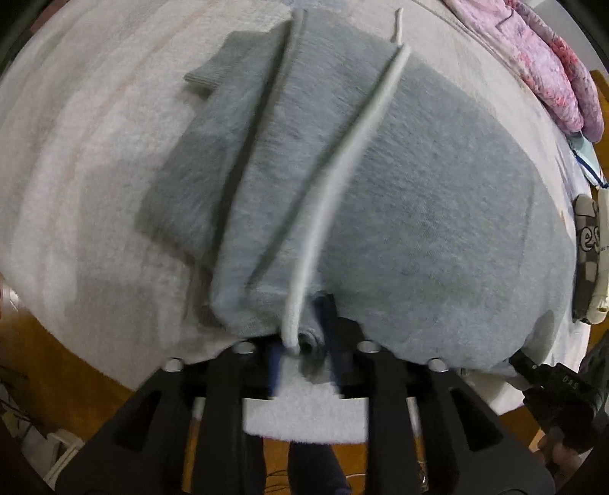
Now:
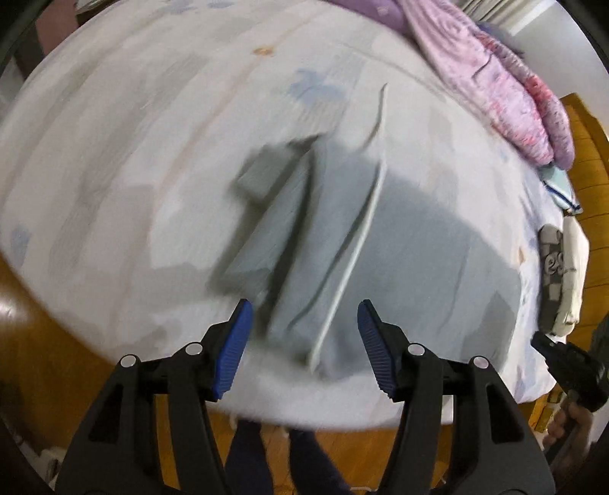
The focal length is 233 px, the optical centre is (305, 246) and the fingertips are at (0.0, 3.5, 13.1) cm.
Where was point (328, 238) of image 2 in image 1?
[313, 118]
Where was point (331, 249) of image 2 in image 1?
[320, 138]
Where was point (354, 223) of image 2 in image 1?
[363, 102]
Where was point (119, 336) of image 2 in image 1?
[46, 301]
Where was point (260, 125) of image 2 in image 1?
[234, 26]
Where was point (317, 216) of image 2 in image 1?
[293, 82]
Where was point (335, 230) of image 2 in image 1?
[326, 106]
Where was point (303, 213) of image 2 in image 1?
[271, 85]
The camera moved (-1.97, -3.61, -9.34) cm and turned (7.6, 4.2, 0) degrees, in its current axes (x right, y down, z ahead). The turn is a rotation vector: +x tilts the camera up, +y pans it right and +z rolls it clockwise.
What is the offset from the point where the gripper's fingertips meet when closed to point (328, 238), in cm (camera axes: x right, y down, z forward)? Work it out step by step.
In image 1: (313, 118)
Lens distortion: large, but it mostly cancels out here
Without the rotation = (313, 118) rotated by (-7.6, -4.2, 0) degrees = (296, 156)
Disparity in y = 156 - 238 = -82 px
Pixels from centre = 156 - 246 = -90 px
Depth = (focal length * move down - pixels from centre * move ahead) / disparity = (233 * (-3.61) - (-90) * (-9.34)) / (-82) = (-841.13 - 840.6) / (-82) = -1681.73 / (-82) = 20.5 cm
Right of the camera = (x - centre x) * depth / focal length = (328 - 305) * 20.5 / 233 = 2.0 cm
Down from the camera = (y - centre y) * depth / focal length = (238 - 246) * 20.5 / 233 = -0.7 cm
Offset = (right, down, depth) - fingertips = (2.0, -0.7, 20.5) - (0.0, 3.5, 13.1) = (2.0, -4.2, 7.4) cm
If I closed now, would that point be between the fingertips? no
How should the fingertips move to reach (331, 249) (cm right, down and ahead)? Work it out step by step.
In image 1: (320, 138)
Lens distortion: small
Without the rotation = (320, 138) rotated by (-7.6, -4.2, 0) degrees = (303, 174)
Disparity in y = 174 - 249 = -75 px
Pixels from centre = 174 - 246 = -72 px
Depth = (focal length * move down - pixels from centre * move ahead) / disparity = (233 * (-3.61) - (-72) * (-9.34)) / (-75) = (-841.13 - 672.48) / (-75) = -1513.61 / (-75) = 20.2 cm
Right of the camera = (x - centre x) * depth / focal length = (331 - 305) * 20.2 / 233 = 2.3 cm
Down from the camera = (y - centre y) * depth / focal length = (249 - 246) * 20.2 / 233 = 0.3 cm
Offset = (right, down, depth) - fingertips = (2.3, 0.3, 20.2) - (0.0, 3.5, 13.1) = (2.3, -3.2, 7.1) cm
If I closed now, would that point be between the fingertips? no
